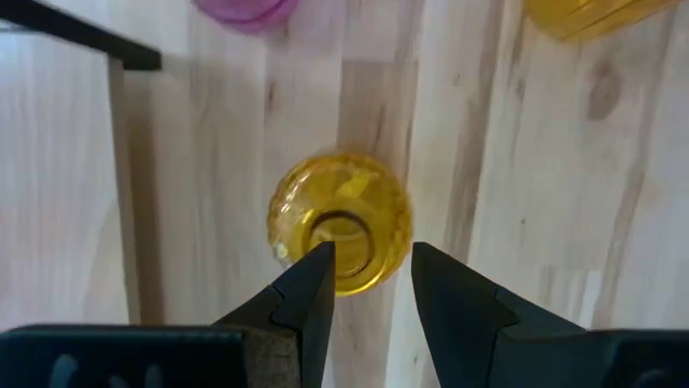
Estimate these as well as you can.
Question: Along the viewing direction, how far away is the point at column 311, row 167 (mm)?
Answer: 135 mm.

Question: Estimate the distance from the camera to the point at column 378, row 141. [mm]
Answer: 206 mm.

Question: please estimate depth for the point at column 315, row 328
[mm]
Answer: 70 mm.

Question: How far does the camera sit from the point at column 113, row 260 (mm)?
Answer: 176 mm.

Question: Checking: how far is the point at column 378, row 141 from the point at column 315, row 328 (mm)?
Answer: 150 mm.

